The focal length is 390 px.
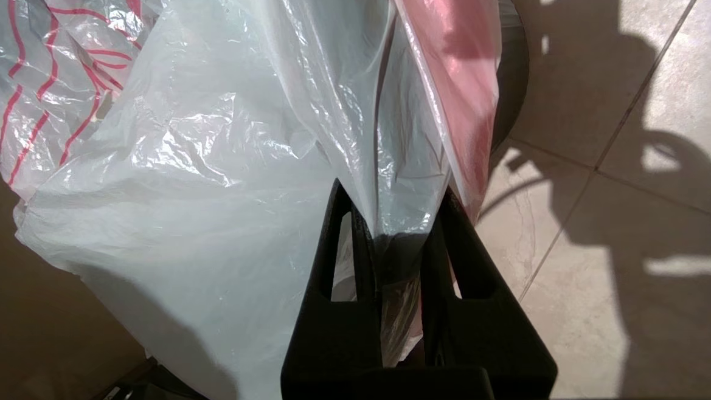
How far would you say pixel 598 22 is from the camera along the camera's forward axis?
320mm

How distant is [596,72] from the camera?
0.331m

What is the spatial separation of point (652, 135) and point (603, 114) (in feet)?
0.137

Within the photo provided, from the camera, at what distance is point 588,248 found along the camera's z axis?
38.2 centimetres

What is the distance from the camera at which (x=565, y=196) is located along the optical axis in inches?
14.92

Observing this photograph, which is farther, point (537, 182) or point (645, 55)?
point (537, 182)

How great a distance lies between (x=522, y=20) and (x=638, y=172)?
16.9 centimetres

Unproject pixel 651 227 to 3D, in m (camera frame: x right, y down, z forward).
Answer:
(0.265, 0.024, 0.347)

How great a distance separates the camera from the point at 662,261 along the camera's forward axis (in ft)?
1.150

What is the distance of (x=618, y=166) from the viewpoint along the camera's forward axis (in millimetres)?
346

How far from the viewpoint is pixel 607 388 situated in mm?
417

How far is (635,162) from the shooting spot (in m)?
0.338

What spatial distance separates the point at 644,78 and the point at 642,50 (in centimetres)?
2.2

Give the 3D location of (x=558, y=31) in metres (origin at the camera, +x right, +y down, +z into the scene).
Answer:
(0.177, -0.147, 0.337)

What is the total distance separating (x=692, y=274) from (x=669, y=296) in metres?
0.030

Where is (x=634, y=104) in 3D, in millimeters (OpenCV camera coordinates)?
(235, -80, 324)

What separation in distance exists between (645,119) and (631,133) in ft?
0.048

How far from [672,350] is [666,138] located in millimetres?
207

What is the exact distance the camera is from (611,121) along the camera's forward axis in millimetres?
337
